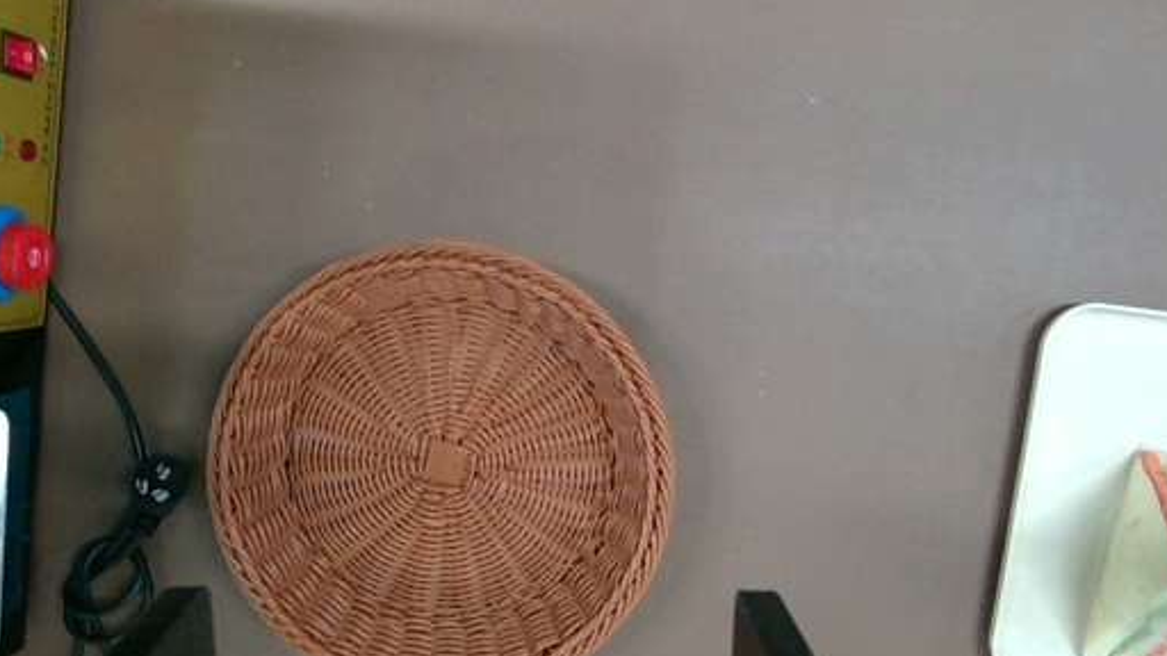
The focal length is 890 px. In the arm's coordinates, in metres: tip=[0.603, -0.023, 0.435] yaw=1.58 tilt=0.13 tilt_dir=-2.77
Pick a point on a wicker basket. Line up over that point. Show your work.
Wicker basket: pixel (441, 472)
Where the gripper would land: (555, 373)
Gap right in the image ≈ -0.077 m
Gap up in the image ≈ -0.065 m
Image right, in the arm's axes = (cos(yaw), sin(yaw)) = (cos(1.58), sin(1.58)) = (-0.009, 1.000)
Image up, in the arm's axes = (-sin(yaw), cos(yaw)) = (-1.000, -0.009)
Move = gap right * image right + gap up * image up = -0.077 * (-0.009, 1.000) + (-0.065) * (-1.000, -0.009) = (0.066, -0.076) m
Target = tip + move = (0.603, -0.023) + (0.066, -0.076) = (0.669, -0.099) m
Distance to move = sqrt(0.066^2 + (-0.076)^2) = 0.101 m
Lined up before moving (within 0.02 m)? 0.101 >= 0.02, so no
